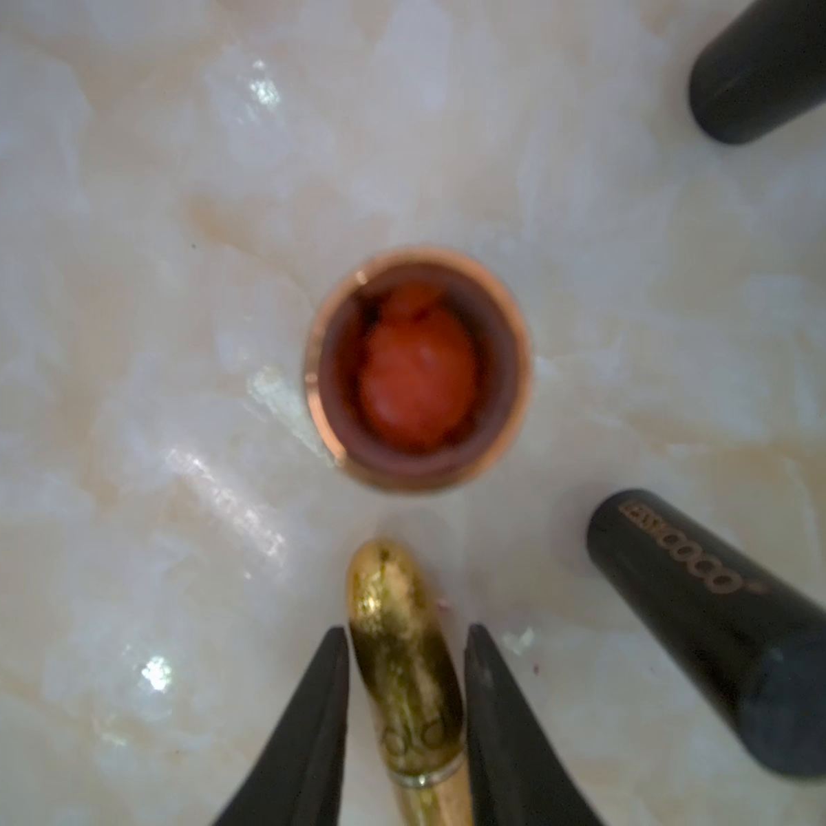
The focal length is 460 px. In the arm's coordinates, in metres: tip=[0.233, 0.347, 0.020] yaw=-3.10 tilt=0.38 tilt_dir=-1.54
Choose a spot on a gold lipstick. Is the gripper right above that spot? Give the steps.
Gold lipstick: at (407, 664)
Going straight down, the gripper lands at: (407, 659)
Offset right in the image ≈ 0.000 m
Offset up in the image ≈ 0.004 m
Image right, in the arm's axes = (cos(yaw), sin(yaw)) = (cos(-3.10), sin(-3.10)) = (-0.999, -0.042)
Image up, in the arm's axes = (-sin(yaw), cos(yaw)) = (0.042, -0.999)
Move = offset right × image right + offset up × image up = 0.000 × (-0.999, -0.042) + 0.004 × (0.042, -0.999) = (0.000, -0.004) m
Goal = tip + move = (0.233, 0.347) + (0.000, -0.004) = (0.233, 0.343) m
Length of the move = √(0.000² + (-0.004)²) = 0.004 m
Lined up (within 0.02 m)? 0.004 < 0.02, so yes
